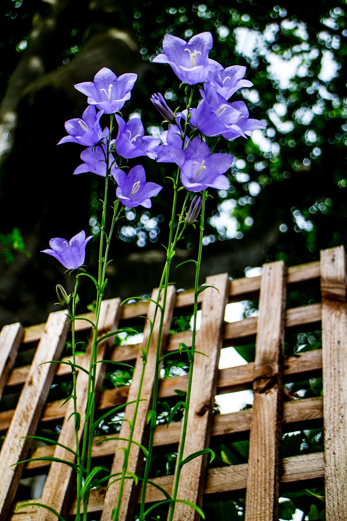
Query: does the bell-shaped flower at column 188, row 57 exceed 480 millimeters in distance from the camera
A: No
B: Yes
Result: B
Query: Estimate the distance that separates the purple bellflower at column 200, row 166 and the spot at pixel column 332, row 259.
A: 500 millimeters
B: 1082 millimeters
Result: A
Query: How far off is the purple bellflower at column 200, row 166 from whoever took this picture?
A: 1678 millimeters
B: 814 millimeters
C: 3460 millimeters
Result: B
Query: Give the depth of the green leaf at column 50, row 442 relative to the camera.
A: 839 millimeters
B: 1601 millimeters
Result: A
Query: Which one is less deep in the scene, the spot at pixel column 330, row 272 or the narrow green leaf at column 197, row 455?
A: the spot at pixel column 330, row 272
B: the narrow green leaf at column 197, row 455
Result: B
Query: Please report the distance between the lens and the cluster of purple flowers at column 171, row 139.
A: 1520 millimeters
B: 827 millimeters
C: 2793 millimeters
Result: B
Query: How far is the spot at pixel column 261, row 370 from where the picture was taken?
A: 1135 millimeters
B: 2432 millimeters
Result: A
